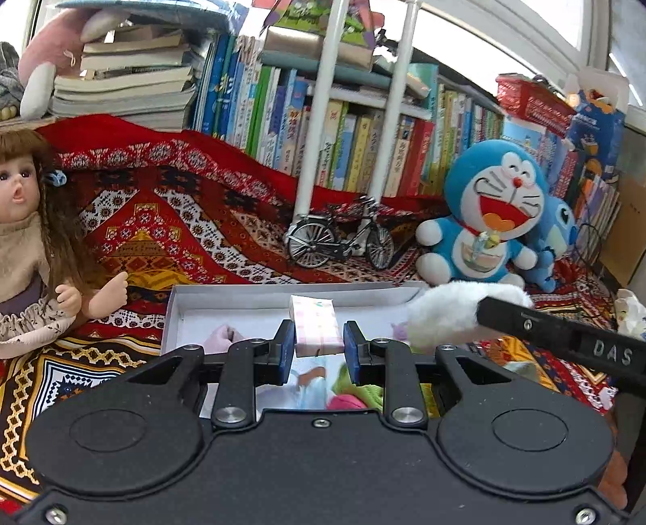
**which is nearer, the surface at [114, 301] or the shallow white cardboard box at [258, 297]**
That would be the surface at [114, 301].

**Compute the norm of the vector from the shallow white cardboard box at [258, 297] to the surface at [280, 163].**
19.6 centimeters or so.

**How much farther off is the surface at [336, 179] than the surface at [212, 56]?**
It's 17.7 centimeters farther away.

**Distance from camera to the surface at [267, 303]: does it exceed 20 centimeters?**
yep

